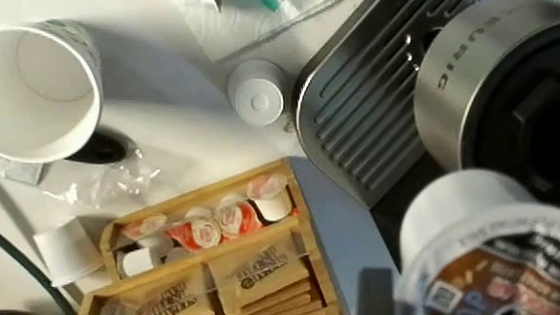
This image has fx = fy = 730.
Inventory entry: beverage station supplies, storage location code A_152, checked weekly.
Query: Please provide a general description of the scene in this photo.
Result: The photo shows a white surface with a silver and black Keurig machine on the right and a wooden organizer holding small creamer cups and brown packets at the bottom. A large white cup lies at the upper left, and a small white pod rests near the machine's ridged tray. Another white pod with a printed lid appears close to the camera at the lower right.
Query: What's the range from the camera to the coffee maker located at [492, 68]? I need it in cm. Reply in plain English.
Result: Around 33.9 cm.
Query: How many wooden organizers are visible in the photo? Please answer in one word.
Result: One
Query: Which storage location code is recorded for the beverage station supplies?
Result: The recorded storage location code is A_152.
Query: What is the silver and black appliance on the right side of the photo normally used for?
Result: It is normally used for brewing coffee or other hot drinks.
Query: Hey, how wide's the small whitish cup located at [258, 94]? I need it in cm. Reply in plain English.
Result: It measures about 4.5 cm.
